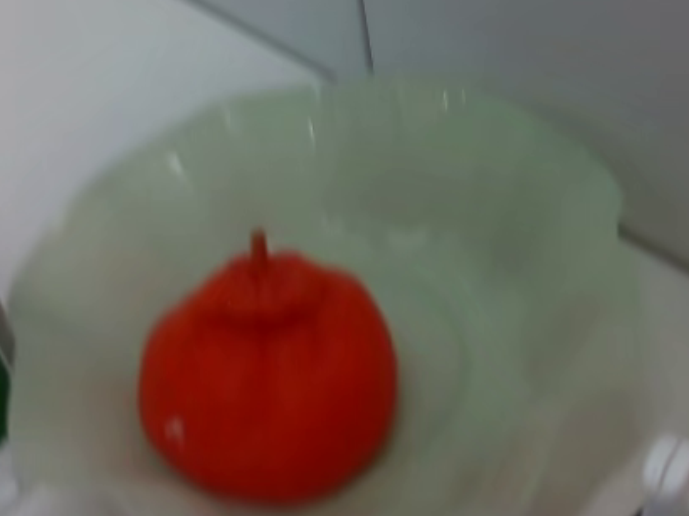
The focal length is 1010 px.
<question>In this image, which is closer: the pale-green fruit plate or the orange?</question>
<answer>orange</answer>
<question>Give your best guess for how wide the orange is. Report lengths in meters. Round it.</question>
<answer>0.08</answer>
